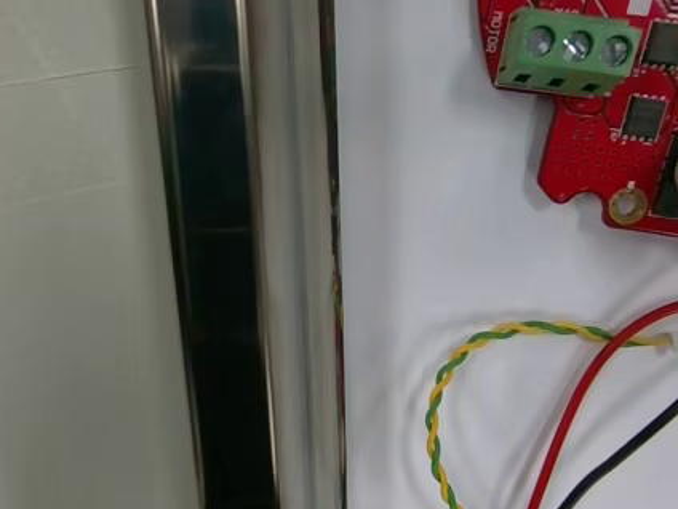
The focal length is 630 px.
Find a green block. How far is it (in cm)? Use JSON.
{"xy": [541, 52], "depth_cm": 8.6}
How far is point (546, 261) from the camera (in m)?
0.111
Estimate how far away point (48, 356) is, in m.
0.117
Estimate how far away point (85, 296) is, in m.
0.114
